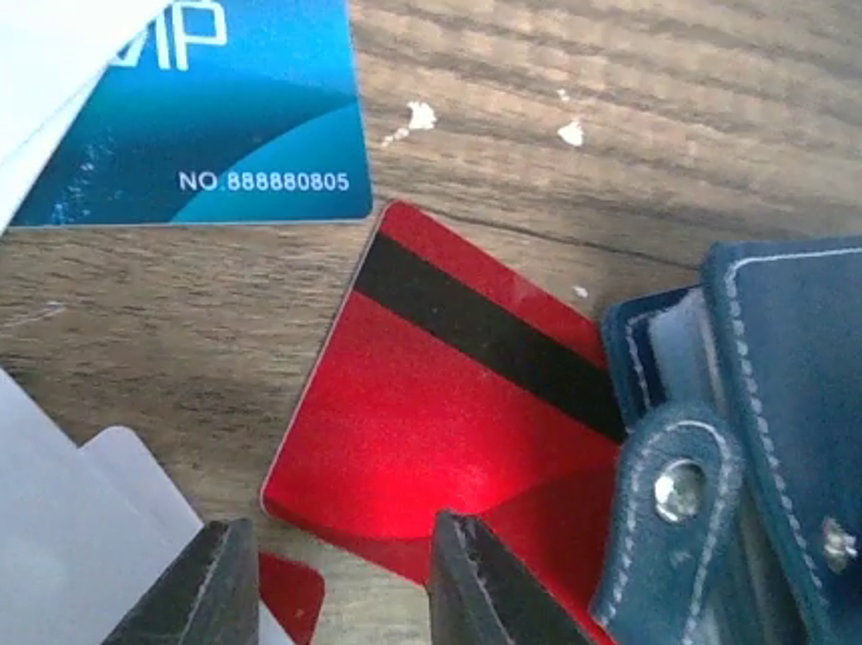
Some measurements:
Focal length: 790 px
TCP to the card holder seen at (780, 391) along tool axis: 3 cm.
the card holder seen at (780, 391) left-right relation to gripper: Right.
